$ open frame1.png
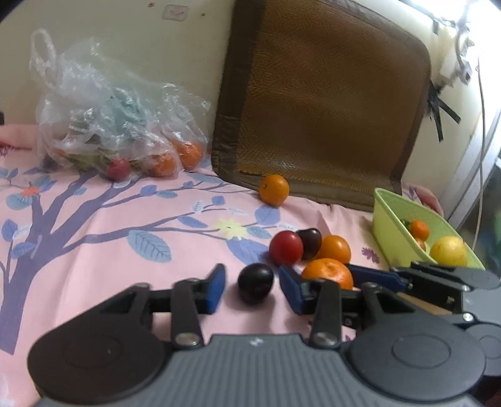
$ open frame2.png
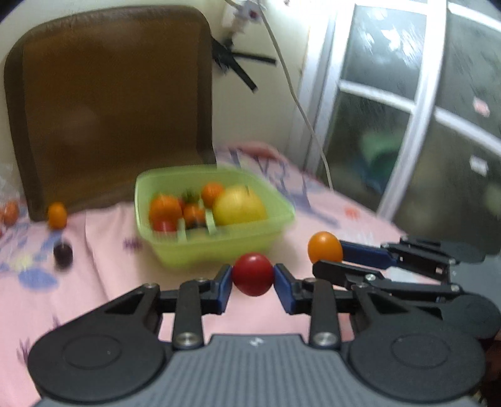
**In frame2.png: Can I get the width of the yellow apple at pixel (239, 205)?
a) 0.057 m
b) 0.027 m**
a

